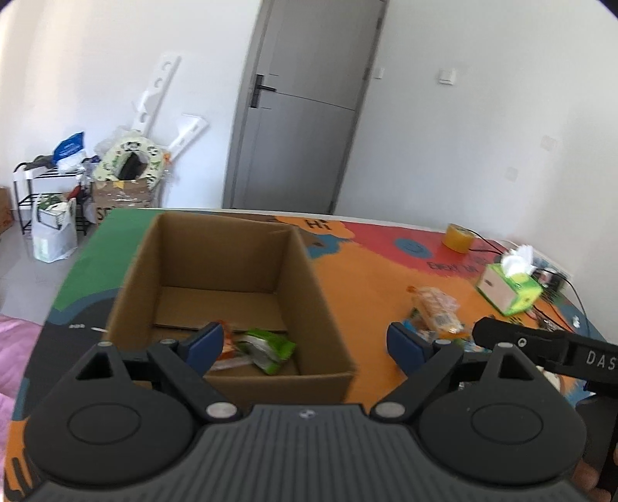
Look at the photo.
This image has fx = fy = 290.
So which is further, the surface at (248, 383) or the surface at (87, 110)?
The surface at (87, 110).
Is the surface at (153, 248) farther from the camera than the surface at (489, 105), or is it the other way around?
The surface at (489, 105).
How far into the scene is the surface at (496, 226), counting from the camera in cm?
92.5 cm.
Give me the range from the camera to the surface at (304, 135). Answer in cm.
186.4 cm.
